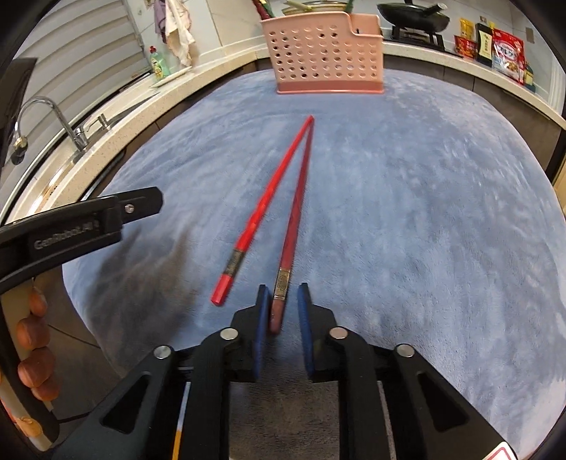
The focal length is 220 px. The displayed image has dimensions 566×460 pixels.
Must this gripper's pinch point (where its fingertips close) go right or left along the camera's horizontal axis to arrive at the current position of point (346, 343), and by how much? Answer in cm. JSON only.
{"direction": "right", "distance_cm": 2.1}

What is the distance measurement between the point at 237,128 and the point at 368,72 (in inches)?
8.79

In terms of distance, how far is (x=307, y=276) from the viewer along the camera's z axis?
0.434ft

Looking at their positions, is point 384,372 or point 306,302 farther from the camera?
point 306,302

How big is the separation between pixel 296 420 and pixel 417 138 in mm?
271

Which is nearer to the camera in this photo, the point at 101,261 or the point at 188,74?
the point at 101,261

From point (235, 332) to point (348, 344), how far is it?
4.2 cm

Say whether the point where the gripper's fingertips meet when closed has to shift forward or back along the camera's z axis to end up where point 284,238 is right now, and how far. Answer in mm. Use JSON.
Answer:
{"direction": "forward", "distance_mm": 21}

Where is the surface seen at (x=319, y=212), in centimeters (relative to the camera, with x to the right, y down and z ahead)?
(2.6, -1.8, 15.8)

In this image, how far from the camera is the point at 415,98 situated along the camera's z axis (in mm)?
256

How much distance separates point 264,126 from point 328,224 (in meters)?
0.17

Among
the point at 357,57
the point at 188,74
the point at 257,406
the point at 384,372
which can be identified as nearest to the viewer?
the point at 384,372

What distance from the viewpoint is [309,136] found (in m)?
0.22

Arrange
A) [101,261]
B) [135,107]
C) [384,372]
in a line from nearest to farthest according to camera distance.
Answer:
1. [384,372]
2. [101,261]
3. [135,107]

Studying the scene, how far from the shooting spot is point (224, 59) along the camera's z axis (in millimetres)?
565

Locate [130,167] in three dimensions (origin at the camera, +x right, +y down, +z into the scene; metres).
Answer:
(-0.260, -0.119, 0.289)

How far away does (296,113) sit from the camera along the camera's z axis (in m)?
0.26

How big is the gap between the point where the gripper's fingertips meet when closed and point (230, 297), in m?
0.04

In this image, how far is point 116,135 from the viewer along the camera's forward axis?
30.4 cm

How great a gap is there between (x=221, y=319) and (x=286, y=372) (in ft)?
0.17

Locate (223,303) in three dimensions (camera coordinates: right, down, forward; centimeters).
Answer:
(-3.9, 4.2, 13.1)

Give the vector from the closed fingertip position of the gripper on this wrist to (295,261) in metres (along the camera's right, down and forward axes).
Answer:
(0.006, -0.022, 0.010)

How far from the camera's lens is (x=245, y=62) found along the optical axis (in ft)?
1.87

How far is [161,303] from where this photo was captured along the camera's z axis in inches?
5.46

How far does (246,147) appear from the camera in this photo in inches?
9.01

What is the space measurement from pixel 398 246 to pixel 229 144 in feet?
0.70

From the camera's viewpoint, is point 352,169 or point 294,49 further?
point 294,49
